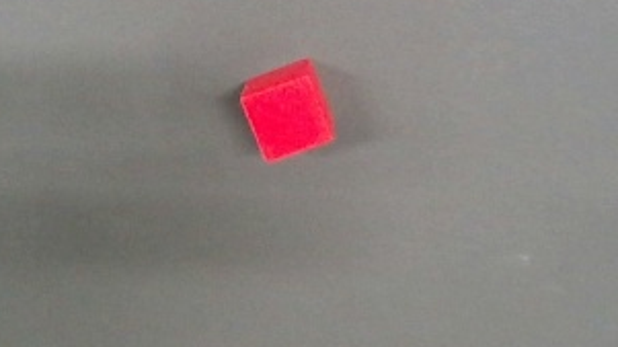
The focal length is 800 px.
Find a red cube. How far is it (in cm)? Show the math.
Pixel: (284, 101)
Opposite edges: (273, 72), (303, 151)
Span in the image = √((303 - 273)² + (151 - 72)²) = 85 px
Physical span ≈ 4.1 cm
Distance = focal length × physical span / span in the image = 800 × 4.1 / 85 = 38.6 cm
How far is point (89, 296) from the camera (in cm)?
45.2
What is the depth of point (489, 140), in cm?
41.8
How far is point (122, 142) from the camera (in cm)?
42.7
